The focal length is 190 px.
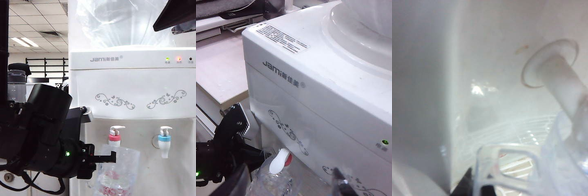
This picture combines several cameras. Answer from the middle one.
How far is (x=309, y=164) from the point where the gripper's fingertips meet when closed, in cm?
17.8

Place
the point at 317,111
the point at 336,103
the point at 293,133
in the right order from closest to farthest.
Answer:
the point at 336,103
the point at 317,111
the point at 293,133

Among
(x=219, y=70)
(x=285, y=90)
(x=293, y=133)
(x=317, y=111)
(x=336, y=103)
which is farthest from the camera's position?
(x=219, y=70)

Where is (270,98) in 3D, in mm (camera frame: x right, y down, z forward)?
(-32, 1, 260)

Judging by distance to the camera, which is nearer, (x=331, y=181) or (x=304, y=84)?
(x=304, y=84)

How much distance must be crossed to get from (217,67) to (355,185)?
44.9cm

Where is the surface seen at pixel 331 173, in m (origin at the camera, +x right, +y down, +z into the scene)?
(0.047, 0.096, 0.234)

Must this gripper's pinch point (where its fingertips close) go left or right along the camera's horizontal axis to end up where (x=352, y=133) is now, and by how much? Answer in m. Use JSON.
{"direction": "right", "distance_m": 0.060}

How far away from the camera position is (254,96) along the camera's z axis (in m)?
0.292

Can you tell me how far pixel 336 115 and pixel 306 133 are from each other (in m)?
0.063

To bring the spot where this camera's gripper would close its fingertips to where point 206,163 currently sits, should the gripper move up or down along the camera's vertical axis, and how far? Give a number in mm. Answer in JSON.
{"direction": "down", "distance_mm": 64}

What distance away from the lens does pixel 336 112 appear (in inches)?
7.13

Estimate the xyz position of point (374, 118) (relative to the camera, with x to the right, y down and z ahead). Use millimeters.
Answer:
(69, 18, 155)

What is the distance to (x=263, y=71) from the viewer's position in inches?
9.51

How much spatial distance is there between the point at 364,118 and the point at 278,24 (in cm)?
16.9

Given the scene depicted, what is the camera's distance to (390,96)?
0.165 metres

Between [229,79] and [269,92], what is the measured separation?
26.7cm

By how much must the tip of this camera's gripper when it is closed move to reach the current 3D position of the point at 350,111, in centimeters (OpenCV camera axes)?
(5.4, -2.4, 7.3)

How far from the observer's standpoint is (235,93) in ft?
1.479

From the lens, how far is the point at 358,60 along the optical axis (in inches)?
7.82

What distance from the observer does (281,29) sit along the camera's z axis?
0.244m

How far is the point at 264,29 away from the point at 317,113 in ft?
0.414

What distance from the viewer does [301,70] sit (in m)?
0.194

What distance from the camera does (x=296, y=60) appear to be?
0.655 ft

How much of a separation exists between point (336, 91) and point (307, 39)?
93 millimetres

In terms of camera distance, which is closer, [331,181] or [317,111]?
[317,111]

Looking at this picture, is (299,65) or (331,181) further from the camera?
(331,181)
